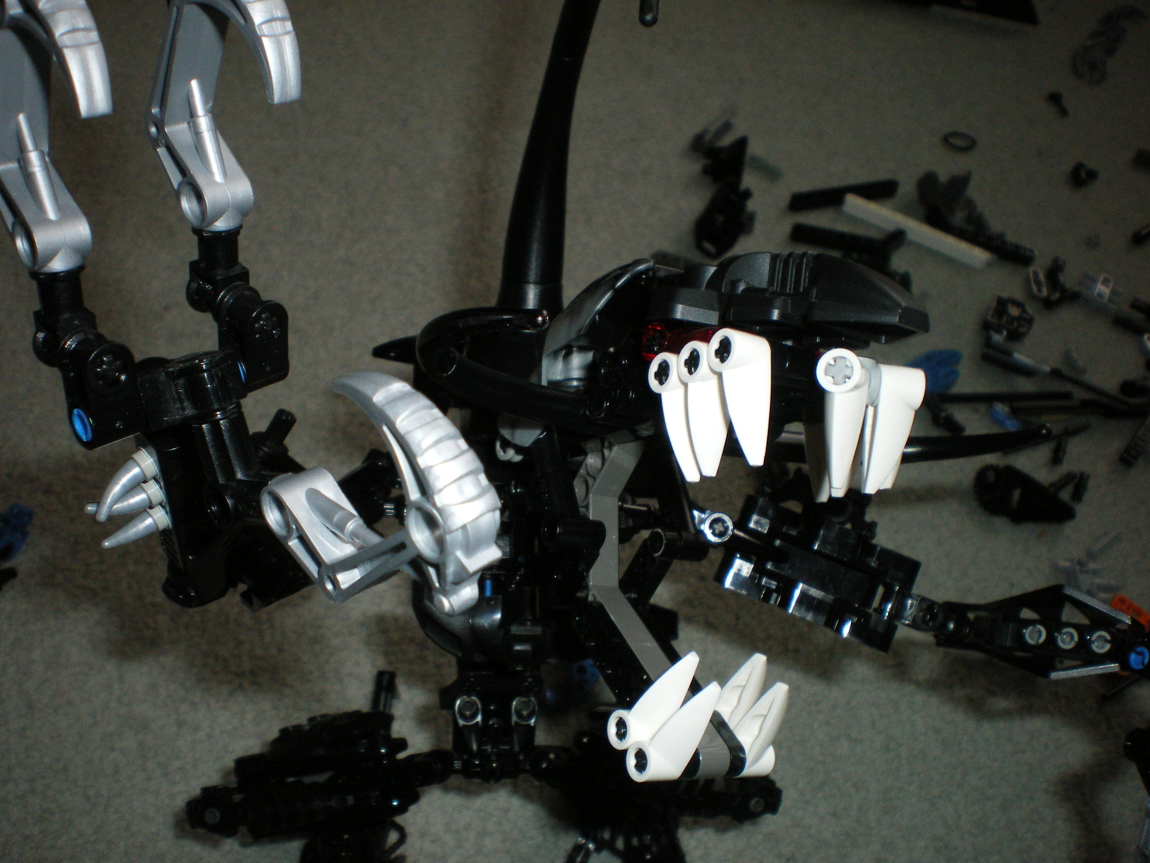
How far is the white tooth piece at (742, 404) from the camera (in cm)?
20.8
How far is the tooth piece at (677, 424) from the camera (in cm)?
21.9
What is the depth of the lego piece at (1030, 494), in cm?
54.6
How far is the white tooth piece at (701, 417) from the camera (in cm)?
21.4
